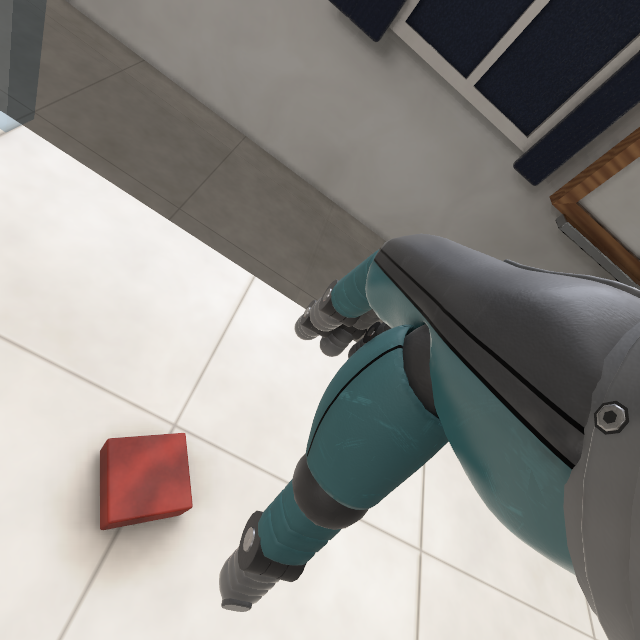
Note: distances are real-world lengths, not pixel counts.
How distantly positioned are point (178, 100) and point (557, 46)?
169.7 cm

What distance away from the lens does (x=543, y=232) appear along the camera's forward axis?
88.88 inches

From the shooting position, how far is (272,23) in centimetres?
186.3

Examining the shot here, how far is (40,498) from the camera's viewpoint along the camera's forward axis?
294 mm

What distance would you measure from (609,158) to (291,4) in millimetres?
1537

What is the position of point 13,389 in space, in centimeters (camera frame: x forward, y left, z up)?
(32.0, 23.7, -5.4)

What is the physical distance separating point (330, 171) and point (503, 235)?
1032mm

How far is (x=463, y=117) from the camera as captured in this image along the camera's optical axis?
6.419ft

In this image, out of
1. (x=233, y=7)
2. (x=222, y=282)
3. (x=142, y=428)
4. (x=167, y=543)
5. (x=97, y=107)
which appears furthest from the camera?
(x=233, y=7)

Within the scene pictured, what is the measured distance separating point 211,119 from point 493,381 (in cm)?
240.4

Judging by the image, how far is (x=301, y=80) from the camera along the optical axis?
199.8 cm

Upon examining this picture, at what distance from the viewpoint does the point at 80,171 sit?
1.520ft

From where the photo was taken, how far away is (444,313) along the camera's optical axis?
0.084 metres

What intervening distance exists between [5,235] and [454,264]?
431 mm

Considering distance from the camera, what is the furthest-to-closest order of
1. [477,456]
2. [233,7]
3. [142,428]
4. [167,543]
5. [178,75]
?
[178,75] > [233,7] > [142,428] > [167,543] > [477,456]

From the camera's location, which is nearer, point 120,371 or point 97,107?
point 120,371

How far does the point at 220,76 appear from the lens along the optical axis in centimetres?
206.5

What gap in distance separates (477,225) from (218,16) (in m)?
1.650

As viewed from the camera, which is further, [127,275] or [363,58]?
[363,58]

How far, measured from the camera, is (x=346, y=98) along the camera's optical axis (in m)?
2.010

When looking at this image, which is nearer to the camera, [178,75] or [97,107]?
[97,107]

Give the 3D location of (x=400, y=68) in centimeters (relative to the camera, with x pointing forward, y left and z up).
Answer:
(187.5, -36.5, 114.1)

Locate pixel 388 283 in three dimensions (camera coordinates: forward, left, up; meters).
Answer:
(0.116, -0.019, 0.010)
